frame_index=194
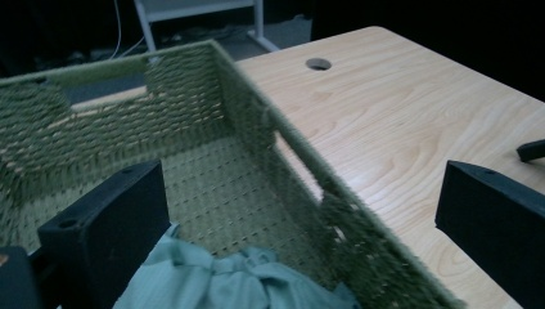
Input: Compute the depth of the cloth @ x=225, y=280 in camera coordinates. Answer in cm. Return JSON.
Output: {"value_cm": 19.1}
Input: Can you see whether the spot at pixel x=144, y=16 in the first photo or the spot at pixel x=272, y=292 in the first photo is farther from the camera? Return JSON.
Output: {"value": "spot at pixel x=144, y=16 in the first photo"}
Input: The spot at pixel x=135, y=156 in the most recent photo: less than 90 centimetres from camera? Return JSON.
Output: {"value": true}
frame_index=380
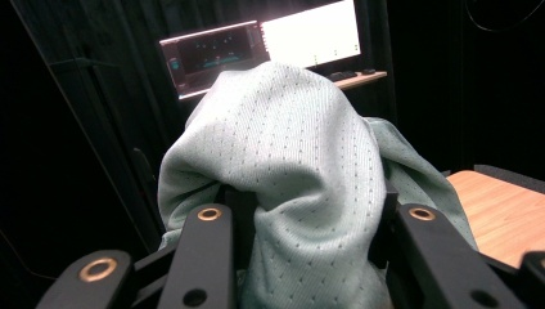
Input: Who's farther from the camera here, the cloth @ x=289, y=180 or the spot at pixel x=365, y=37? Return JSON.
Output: {"value": "spot at pixel x=365, y=37"}
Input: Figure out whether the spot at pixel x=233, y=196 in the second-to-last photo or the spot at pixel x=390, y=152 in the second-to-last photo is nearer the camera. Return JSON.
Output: {"value": "spot at pixel x=233, y=196 in the second-to-last photo"}
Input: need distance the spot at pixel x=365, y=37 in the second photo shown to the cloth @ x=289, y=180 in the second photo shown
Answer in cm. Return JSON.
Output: {"value_cm": 231.5}
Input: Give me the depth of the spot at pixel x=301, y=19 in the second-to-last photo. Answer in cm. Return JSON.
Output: {"value_cm": 237.6}
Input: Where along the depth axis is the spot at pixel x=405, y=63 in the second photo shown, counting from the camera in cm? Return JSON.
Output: {"value_cm": 126.6}
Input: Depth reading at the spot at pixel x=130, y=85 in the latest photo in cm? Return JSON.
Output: {"value_cm": 172.7}
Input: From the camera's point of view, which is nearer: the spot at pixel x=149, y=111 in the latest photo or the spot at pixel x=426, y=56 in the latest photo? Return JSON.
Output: {"value": "spot at pixel x=426, y=56 in the latest photo"}
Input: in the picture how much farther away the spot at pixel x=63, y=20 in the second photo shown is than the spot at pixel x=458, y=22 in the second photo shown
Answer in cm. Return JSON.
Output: {"value_cm": 34.3}
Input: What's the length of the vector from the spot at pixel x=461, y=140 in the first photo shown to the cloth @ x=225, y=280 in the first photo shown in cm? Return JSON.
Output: {"value_cm": 37.6}
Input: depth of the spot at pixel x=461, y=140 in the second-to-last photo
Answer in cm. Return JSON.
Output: {"value_cm": 39.3}
